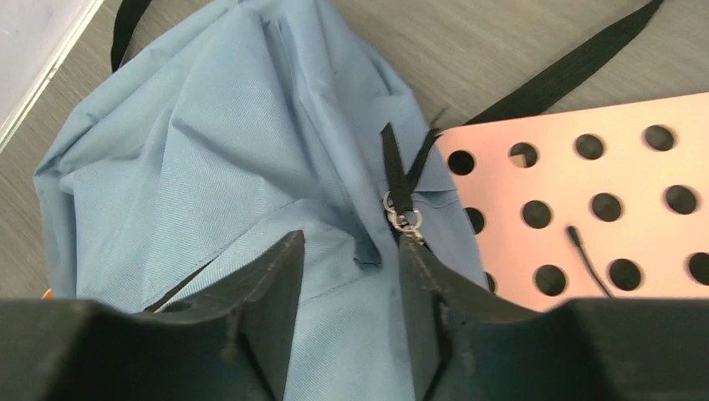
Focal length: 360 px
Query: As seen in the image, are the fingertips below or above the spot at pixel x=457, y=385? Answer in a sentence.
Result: The fingertips appear above the spot at pixel x=457, y=385 in the image.
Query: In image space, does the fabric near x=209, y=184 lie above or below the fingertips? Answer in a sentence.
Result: The fabric near x=209, y=184 appears above the fingertips in the photo.
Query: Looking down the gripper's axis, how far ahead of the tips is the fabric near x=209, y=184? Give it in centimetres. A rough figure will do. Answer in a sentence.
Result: The forward offset of the fabric near x=209, y=184 from the gripper's fingertips along the gripper's pointing direction is 4 centimetres.
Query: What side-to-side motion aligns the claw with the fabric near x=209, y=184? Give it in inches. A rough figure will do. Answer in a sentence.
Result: The lateral shift required before the jaws line up with the fabric near x=209, y=184 is 3 inches to the left.
